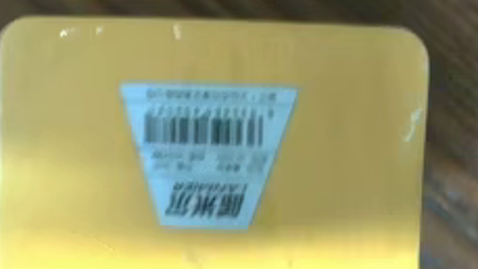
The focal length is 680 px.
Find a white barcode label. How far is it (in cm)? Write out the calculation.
Pixel: (207, 128)
Edge pixels: (208, 86), (208, 228)
Size in the image = 228 - 86 = 142 px
Physical size ≈ 2.5 cm
Depth = focal length · physical size / size in the image = 680 · 2.5 / 142 = 12.0 cm
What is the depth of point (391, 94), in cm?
12.3
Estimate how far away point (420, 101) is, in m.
0.123
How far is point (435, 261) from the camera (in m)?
0.139
